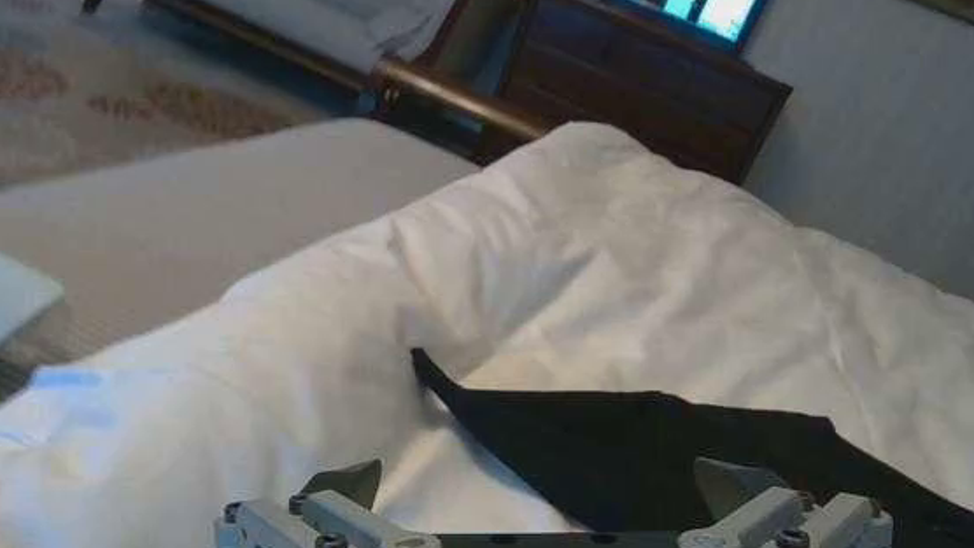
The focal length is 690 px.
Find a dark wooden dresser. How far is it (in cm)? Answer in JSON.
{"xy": [587, 60], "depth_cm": 290.3}
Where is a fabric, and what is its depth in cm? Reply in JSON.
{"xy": [587, 263], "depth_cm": 70.3}
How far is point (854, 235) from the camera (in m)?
3.329
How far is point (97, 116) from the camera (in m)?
2.202
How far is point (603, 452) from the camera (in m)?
0.428
